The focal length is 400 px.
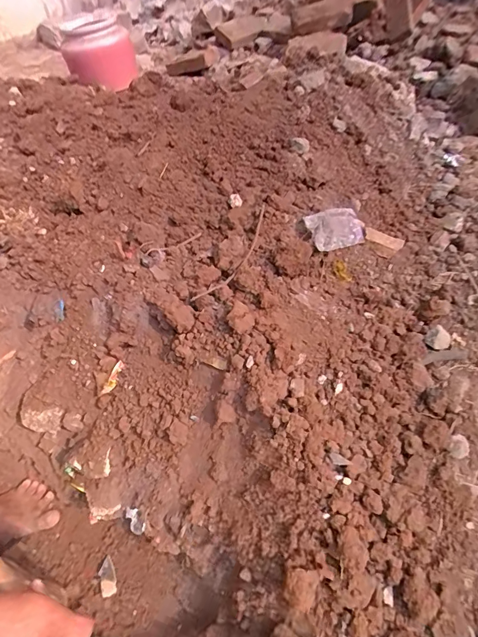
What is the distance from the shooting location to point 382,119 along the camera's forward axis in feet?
3.618

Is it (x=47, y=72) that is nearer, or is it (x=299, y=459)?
(x=299, y=459)

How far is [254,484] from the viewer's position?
555 mm

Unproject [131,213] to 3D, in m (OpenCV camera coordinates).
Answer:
(-0.202, -0.198, 0.749)

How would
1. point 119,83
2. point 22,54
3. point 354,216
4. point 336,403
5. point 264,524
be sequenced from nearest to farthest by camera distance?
point 264,524 < point 336,403 < point 354,216 < point 119,83 < point 22,54

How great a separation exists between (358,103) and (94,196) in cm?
75.2

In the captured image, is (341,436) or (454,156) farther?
(454,156)

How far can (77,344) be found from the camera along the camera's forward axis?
0.683 m

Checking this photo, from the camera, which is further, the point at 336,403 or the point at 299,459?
the point at 336,403

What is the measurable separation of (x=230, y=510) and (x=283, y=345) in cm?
24.7

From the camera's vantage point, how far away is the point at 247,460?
563 mm

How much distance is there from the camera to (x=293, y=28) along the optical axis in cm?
144.1

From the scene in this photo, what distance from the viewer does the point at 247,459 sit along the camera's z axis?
56.3 centimetres

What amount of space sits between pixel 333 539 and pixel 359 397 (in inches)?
7.95

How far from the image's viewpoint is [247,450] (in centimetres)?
56.3

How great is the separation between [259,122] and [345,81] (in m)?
0.401

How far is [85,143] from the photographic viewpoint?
0.845 m

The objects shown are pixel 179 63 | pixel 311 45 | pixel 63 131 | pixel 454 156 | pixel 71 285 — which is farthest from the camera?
pixel 179 63

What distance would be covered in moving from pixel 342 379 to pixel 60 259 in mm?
541

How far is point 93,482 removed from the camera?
65.5cm

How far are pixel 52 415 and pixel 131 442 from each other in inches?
6.86

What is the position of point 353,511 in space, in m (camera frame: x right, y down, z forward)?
(0.152, 0.255, 0.525)

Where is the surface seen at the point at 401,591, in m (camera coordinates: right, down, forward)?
(0.208, 0.349, 0.508)
